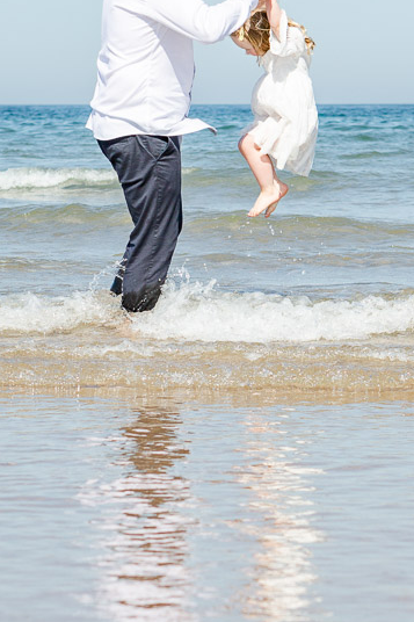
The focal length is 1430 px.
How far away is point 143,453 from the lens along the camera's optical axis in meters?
4.59

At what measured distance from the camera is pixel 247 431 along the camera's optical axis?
4.98 m

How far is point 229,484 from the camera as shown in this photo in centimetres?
411

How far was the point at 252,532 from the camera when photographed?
3.57 metres

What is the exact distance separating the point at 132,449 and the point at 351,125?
1224 inches

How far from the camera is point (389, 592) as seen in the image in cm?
304

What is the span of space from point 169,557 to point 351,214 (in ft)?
37.1

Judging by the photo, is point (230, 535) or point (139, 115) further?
point (139, 115)

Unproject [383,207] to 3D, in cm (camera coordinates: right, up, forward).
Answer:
(188, 111, 1527)

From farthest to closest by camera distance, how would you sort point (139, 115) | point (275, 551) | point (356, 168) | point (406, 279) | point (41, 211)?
point (356, 168), point (41, 211), point (406, 279), point (139, 115), point (275, 551)

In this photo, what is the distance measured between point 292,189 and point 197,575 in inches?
570

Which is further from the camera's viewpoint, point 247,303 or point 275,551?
point 247,303

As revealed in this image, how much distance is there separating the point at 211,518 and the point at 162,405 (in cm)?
184

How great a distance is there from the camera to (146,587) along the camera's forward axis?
309 centimetres

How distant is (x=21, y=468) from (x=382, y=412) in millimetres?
1641

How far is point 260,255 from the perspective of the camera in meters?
10.6

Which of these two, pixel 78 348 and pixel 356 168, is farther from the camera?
pixel 356 168

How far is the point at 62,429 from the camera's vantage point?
16.4ft

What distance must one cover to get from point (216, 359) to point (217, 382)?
1.56ft

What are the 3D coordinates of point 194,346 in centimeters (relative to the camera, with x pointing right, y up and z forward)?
(-6, -16, 664)

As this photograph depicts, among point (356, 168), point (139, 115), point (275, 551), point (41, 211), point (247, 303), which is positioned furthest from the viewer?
point (356, 168)

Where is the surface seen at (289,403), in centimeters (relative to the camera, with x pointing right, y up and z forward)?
(32, -36, 563)

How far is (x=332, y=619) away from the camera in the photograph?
286cm
